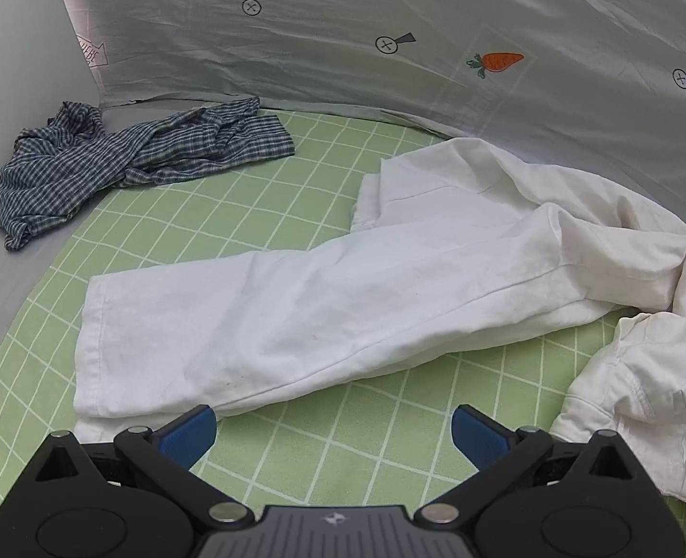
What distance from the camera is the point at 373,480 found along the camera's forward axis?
0.21 meters

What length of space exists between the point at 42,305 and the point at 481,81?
22.67 inches

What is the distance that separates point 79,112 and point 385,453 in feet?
2.10

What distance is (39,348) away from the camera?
0.819 ft

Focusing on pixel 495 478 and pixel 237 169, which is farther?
pixel 237 169

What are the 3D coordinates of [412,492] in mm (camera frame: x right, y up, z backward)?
(48, -142, -207)

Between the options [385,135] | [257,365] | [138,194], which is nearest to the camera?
[257,365]

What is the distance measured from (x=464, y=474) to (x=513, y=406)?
6.8 cm

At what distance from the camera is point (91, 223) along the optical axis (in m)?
0.34

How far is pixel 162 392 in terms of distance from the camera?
0.676ft

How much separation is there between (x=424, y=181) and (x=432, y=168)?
3.3 cm

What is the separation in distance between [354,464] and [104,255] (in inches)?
12.40

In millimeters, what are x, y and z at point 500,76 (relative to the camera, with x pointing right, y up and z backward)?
(200, 266, -378)

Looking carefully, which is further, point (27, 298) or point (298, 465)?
point (27, 298)

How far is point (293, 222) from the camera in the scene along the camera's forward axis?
34.2 cm

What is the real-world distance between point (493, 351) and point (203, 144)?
0.37 meters

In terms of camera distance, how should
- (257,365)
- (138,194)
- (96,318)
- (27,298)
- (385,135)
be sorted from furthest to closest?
(385,135), (138,194), (27,298), (96,318), (257,365)

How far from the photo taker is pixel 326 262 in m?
0.26

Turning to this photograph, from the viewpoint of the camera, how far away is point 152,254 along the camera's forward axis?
1.038 ft

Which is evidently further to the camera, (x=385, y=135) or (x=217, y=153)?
(x=385, y=135)

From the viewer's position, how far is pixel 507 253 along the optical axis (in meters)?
0.25

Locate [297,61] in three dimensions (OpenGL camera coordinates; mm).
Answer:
(-60, 306, -433)

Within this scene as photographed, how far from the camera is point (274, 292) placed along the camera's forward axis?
243 millimetres
